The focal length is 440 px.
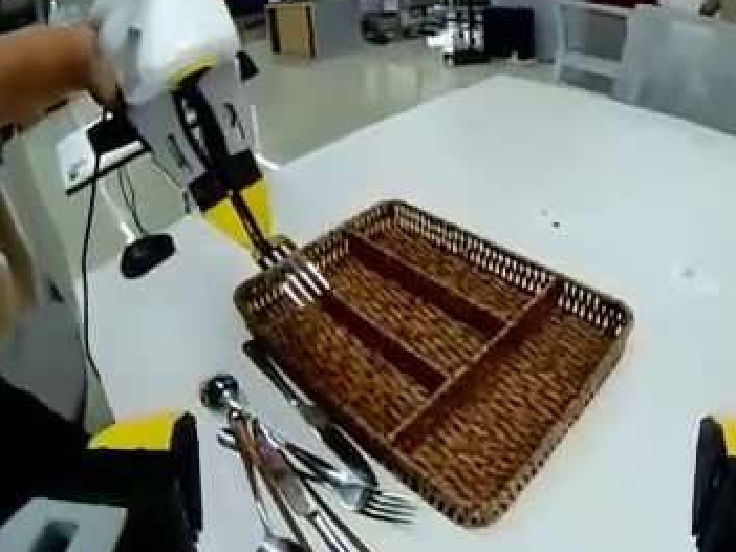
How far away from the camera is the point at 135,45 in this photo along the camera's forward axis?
18.0 cm

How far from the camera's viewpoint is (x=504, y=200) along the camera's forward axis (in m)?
0.647

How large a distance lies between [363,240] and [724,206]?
0.587 m

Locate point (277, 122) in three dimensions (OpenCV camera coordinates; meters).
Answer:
(-0.782, -1.247, 3.487)

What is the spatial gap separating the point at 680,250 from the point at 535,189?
0.253 metres

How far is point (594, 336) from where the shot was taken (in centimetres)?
41.3

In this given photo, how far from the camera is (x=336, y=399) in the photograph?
37.7 centimetres

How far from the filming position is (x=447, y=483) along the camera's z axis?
33.3 centimetres

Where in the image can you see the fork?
(300, 280)

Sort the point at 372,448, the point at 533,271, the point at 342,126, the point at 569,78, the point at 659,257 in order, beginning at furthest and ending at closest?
the point at 342,126 → the point at 569,78 → the point at 659,257 → the point at 533,271 → the point at 372,448

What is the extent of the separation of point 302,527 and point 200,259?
43.2cm

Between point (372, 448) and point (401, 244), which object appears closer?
point (372, 448)

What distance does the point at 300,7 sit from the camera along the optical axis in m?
4.539

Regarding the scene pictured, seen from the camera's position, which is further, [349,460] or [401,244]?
[401,244]

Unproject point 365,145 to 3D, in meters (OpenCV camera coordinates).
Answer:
(-0.008, -0.260, 0.865)

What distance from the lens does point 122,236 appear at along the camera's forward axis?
2.461 m

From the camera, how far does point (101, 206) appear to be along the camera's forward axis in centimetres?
283.8

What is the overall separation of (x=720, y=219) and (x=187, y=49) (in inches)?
28.46
